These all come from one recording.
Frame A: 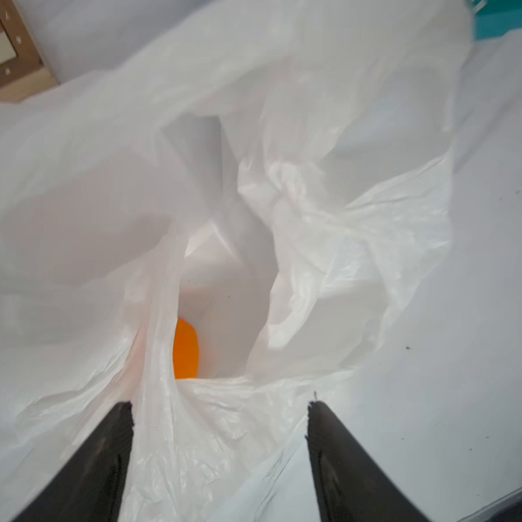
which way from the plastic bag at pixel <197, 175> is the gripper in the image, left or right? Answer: right
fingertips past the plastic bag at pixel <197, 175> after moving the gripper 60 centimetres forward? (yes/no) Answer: yes
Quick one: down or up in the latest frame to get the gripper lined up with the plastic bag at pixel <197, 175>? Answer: up
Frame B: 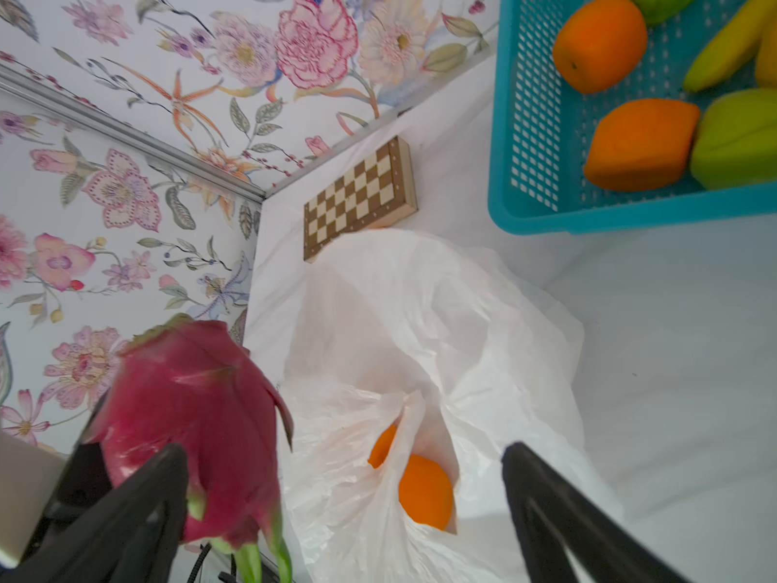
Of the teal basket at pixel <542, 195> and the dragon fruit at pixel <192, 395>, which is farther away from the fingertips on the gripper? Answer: the teal basket
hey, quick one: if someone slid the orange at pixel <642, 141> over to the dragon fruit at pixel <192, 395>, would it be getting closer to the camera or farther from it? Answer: closer
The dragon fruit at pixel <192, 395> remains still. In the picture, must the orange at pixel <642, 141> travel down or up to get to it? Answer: down
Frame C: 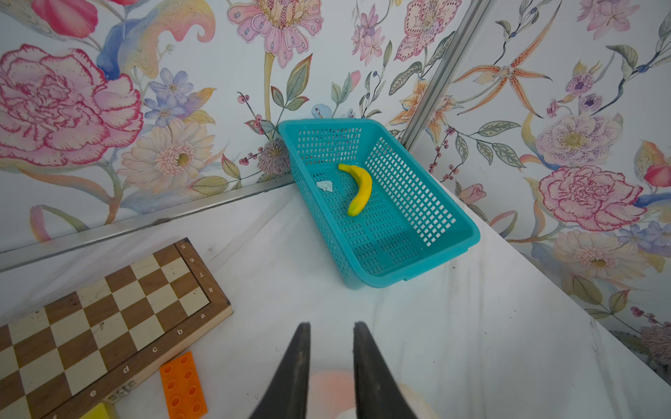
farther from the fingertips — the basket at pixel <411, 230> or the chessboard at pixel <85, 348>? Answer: the basket
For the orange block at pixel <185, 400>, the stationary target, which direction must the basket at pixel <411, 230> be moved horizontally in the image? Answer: left
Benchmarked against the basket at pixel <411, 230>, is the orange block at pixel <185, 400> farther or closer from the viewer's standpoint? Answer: closer
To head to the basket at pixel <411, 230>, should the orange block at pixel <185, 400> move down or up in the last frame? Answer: up
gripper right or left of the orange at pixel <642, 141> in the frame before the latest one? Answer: left
